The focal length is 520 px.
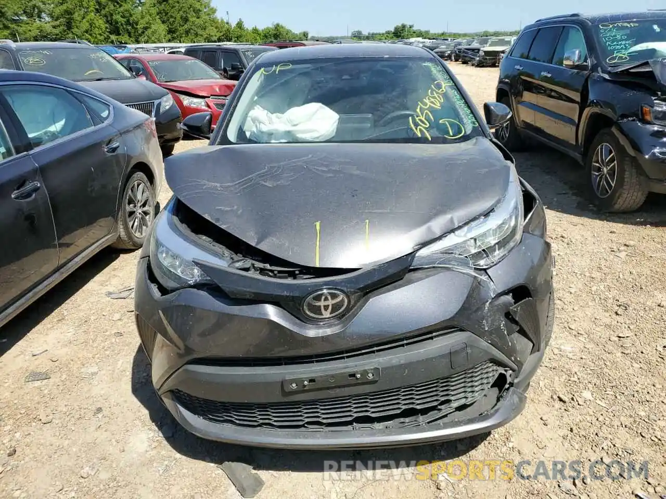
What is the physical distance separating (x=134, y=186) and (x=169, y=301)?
2778 millimetres

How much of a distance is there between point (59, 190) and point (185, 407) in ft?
6.63

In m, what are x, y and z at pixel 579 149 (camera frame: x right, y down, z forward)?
(2.59, -1.05, 5.41)

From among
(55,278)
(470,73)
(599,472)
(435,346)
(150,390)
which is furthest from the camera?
(470,73)

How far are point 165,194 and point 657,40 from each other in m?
5.58

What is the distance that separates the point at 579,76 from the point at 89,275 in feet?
16.7

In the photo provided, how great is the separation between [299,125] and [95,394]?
186 cm

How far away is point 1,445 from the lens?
2.42 meters

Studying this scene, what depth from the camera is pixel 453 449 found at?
2.29 meters

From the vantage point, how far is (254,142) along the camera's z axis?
9.76 ft

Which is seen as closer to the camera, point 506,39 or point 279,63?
point 279,63

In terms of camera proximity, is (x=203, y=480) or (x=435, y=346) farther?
(x=203, y=480)

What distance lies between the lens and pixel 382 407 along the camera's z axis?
191cm

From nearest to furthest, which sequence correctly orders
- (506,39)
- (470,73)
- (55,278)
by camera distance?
(55,278)
(470,73)
(506,39)

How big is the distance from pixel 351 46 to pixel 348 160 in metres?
1.54

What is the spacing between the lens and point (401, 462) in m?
2.24

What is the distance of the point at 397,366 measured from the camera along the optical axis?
180 cm

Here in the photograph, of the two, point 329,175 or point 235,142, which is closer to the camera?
point 329,175

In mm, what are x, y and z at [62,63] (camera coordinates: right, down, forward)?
(-4023, -2769, 7672)

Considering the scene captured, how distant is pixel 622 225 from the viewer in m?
4.68

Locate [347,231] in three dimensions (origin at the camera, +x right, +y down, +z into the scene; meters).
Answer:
(0.05, -0.07, 1.91)

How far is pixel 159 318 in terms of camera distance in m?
1.97

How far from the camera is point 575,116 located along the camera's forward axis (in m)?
5.40
